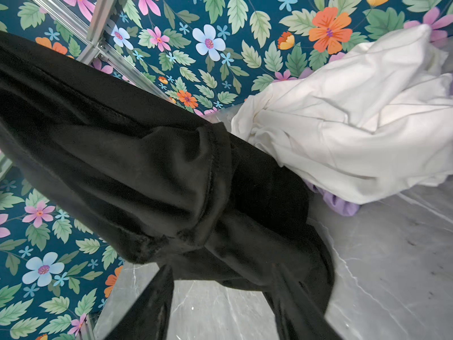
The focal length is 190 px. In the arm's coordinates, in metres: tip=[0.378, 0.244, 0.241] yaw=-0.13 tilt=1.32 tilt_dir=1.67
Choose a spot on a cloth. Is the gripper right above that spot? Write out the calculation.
Cloth: pixel (127, 165)
Spot straight below the gripper: (346, 319)
Offset right in the image ≈ -0.055 m
Offset up in the image ≈ 0.074 m
Image right, in the arm's axes = (cos(yaw), sin(yaw)) = (cos(-0.13), sin(-0.13)) = (0.992, -0.130)
Image up, in the arm's axes = (-sin(yaw), cos(yaw)) = (0.130, 0.992)
Move = offset right × image right + offset up × image up = -0.055 × (0.992, -0.130) + 0.074 × (0.130, 0.992) = (-0.045, 0.081) m
Target = tip + move = (0.378, 0.244) + (-0.045, 0.081) = (0.333, 0.325) m
Length of the move = √((-0.045)² + 0.081²) = 0.093 m
Lined up (within 0.02 m)? 0.093 ≥ 0.02, so no
